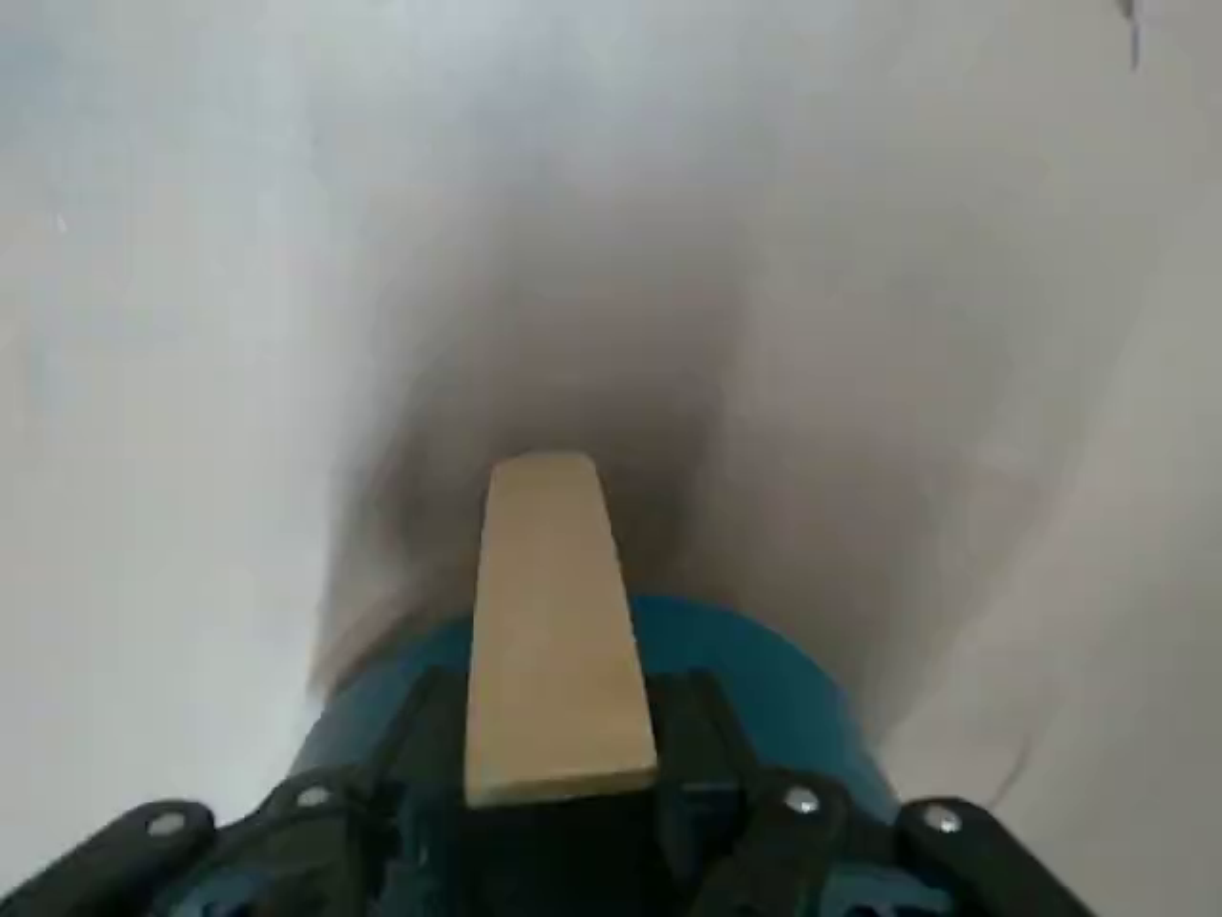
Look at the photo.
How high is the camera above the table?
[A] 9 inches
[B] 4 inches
A
